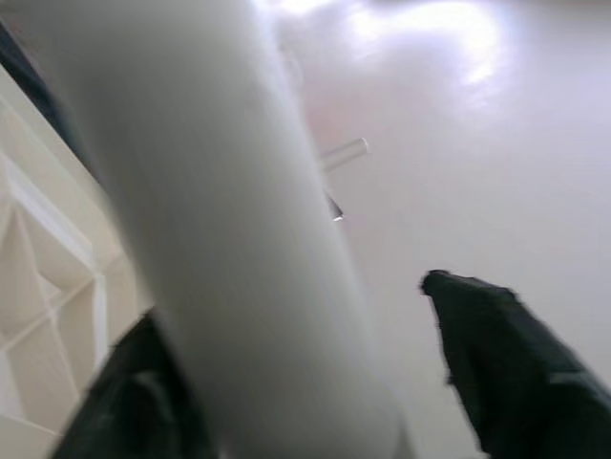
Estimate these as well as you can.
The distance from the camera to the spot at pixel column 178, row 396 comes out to 6.4 cm.
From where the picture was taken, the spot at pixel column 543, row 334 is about 6.6 cm away.
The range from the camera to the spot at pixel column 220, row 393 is 6.4 cm.
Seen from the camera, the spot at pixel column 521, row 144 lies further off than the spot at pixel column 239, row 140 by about 76.6 cm.
